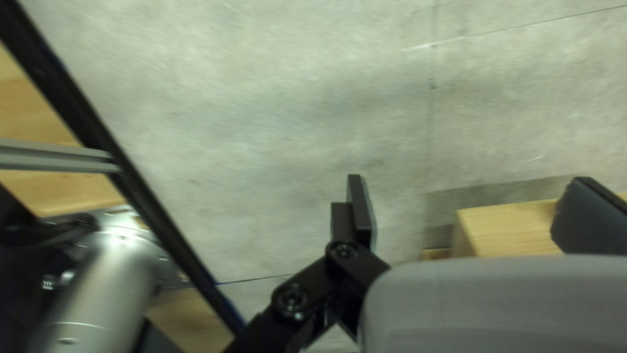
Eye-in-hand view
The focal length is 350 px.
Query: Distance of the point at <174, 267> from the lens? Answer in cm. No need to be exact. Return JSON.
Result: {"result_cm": 47}
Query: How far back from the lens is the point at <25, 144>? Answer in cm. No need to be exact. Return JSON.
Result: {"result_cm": 25}
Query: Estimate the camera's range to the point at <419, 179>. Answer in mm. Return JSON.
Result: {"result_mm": 387}
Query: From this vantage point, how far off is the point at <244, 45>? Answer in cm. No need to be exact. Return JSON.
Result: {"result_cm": 29}
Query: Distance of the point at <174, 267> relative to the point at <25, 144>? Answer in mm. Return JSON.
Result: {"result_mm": 264}
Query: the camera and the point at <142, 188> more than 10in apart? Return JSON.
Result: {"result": true}
